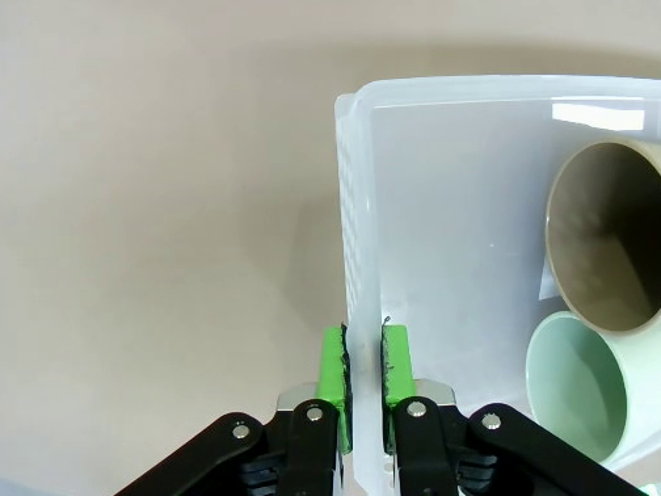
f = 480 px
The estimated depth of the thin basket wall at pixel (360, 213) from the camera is 17 centimeters.
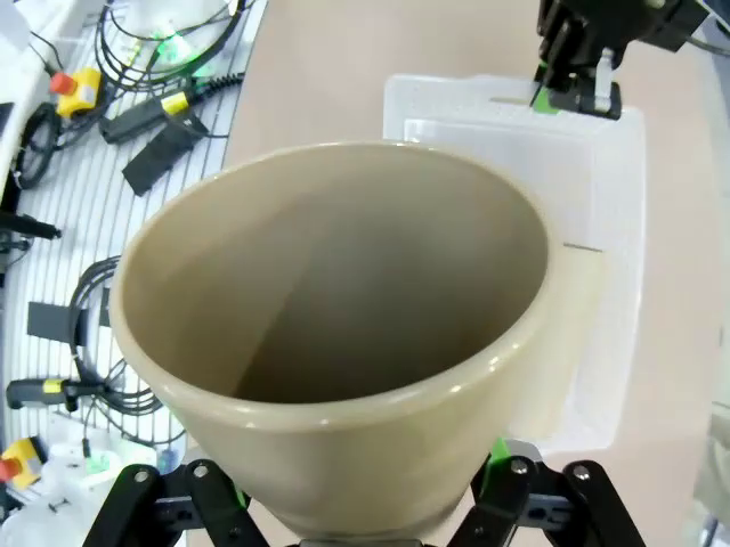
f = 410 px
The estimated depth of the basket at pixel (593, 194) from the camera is 38 centimeters.
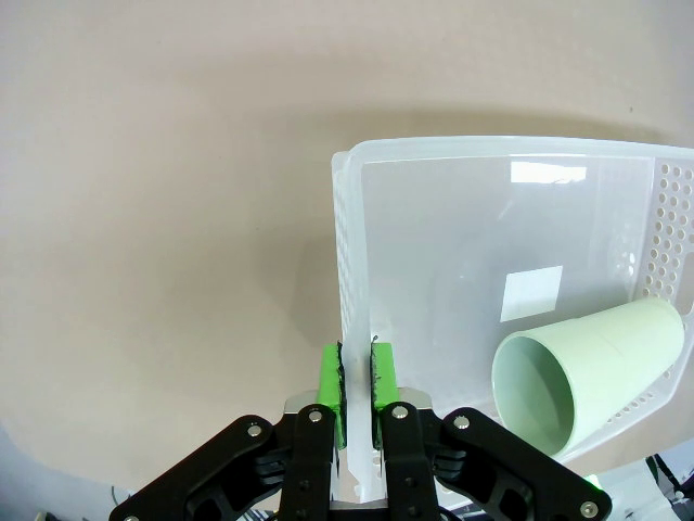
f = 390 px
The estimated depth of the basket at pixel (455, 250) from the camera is 23 centimeters.
